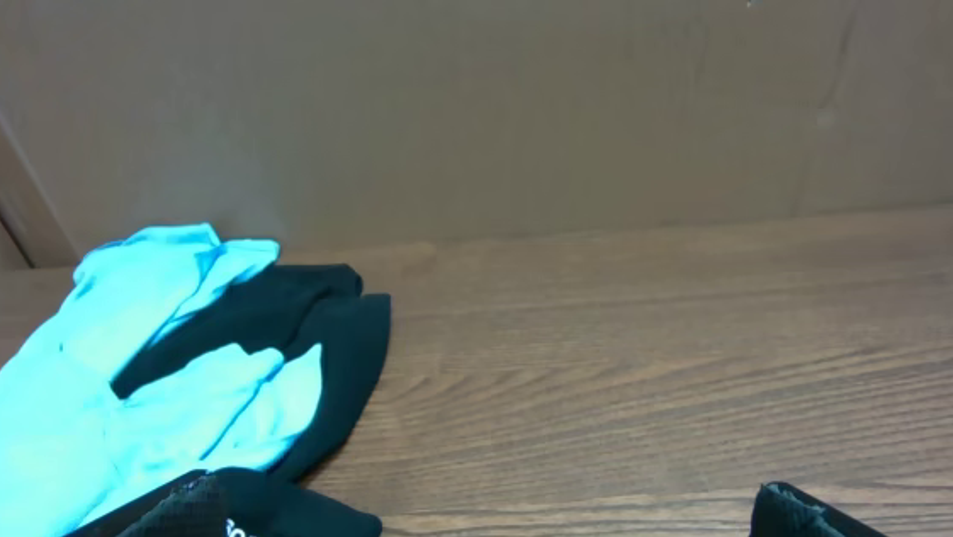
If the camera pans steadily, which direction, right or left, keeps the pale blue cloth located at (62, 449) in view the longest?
left
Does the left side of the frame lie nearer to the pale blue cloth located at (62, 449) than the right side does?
yes
